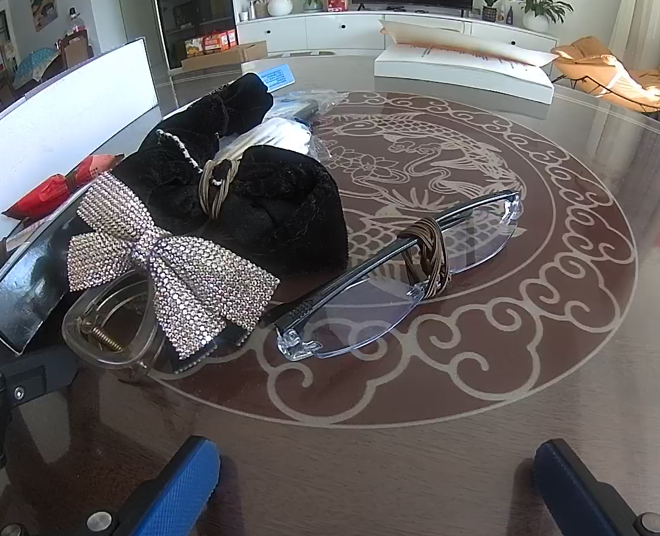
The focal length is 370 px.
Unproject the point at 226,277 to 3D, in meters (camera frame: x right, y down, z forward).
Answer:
(-0.034, 0.002, 0.119)

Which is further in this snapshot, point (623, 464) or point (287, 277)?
point (287, 277)

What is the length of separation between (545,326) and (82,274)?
181mm

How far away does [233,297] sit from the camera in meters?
0.121

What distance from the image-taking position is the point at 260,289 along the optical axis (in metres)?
0.122

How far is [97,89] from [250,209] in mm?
346

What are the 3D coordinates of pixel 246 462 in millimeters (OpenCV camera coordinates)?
(-29, 62, 108)

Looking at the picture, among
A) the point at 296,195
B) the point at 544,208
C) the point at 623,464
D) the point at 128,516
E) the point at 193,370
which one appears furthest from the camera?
the point at 544,208

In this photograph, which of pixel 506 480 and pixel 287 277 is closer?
pixel 506 480

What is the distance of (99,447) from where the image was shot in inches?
4.49

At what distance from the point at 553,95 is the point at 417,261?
39.5 cm

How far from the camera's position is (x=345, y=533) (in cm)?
8.9

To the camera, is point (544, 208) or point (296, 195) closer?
point (296, 195)

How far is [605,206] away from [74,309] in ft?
0.951

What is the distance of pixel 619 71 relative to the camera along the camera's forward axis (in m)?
1.159

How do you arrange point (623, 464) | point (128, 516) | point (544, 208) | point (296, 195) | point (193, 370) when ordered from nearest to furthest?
point (128, 516), point (623, 464), point (193, 370), point (296, 195), point (544, 208)

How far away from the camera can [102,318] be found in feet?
0.416

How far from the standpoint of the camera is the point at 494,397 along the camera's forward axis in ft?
0.379

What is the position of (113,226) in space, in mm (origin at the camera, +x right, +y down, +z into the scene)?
(-77, -18, 117)

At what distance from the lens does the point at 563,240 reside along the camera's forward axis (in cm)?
17.3

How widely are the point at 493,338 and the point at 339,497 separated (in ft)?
0.271

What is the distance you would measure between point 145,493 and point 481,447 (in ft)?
0.333

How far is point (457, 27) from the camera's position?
2.112 m
